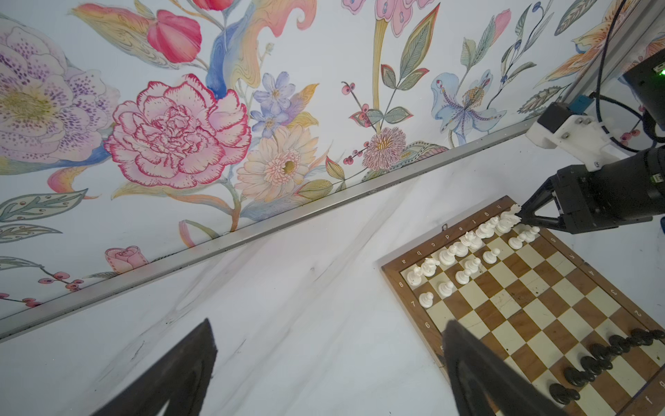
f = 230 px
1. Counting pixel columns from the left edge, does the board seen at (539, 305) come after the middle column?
Yes
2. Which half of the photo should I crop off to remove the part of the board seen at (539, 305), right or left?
Right
